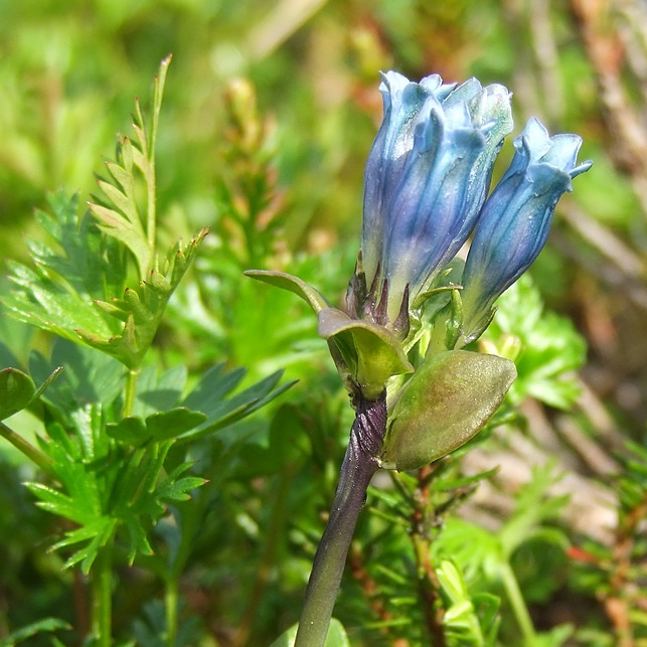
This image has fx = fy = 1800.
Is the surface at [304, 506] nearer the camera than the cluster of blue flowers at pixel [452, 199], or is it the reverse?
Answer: the cluster of blue flowers at pixel [452, 199]
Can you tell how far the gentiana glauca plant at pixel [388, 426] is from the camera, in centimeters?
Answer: 14.9 cm
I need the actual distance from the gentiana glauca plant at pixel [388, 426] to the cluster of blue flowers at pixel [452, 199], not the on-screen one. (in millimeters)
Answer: 19 mm
